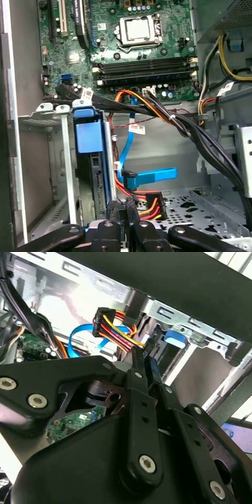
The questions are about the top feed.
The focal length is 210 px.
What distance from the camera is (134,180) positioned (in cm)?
21.0

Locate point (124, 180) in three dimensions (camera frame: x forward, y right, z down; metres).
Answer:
(0.220, -0.002, 0.058)

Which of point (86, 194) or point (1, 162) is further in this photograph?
point (86, 194)

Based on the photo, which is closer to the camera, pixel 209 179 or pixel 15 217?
pixel 15 217

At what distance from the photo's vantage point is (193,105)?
13.53 inches

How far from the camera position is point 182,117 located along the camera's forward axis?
277 millimetres

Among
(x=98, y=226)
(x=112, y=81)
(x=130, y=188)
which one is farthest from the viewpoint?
(x=112, y=81)

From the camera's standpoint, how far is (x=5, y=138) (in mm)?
162

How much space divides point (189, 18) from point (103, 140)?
26.8cm

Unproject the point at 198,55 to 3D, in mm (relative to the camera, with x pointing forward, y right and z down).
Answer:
(349, 118, -115)

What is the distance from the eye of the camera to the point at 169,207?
0.289 m

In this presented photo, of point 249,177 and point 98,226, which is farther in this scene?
point 249,177

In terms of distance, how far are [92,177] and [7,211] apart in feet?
0.245

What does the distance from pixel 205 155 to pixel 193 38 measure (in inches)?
8.15

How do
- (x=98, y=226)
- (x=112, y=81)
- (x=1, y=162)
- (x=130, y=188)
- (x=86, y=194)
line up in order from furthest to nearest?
(x=112, y=81) → (x=130, y=188) → (x=86, y=194) → (x=1, y=162) → (x=98, y=226)

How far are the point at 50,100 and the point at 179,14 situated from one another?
0.804 feet

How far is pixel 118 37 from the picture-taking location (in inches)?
12.98

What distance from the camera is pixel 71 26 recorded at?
12.93 inches

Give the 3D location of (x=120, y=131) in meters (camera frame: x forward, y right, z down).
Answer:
(0.340, -0.009, 0.010)

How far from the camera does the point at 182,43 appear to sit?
32.9cm

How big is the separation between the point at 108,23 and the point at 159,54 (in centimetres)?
9.4

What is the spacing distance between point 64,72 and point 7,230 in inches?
9.32

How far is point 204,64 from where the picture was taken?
338 millimetres
